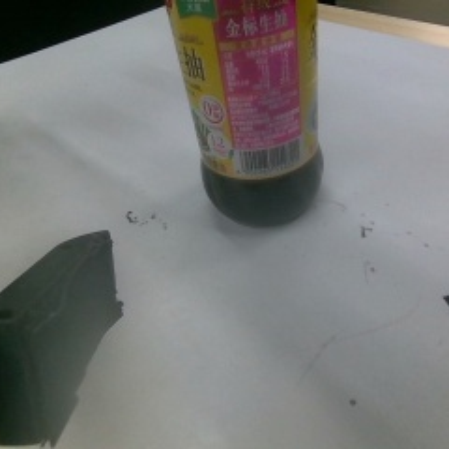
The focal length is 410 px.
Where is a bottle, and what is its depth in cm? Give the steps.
Pixel: (253, 103)
Opposite edges: (192, 114), (316, 108)
Apparent size = √((316 − 192)² + (114 − 108)²) = 124 px
Real size ≈ 5.5 cm
Depth = focal length × real size ÷ apparent size = 410 × 5.5 ÷ 124 = 18.2 cm
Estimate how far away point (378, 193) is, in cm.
22.5
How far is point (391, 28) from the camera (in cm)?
43.8
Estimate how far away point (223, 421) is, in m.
0.146
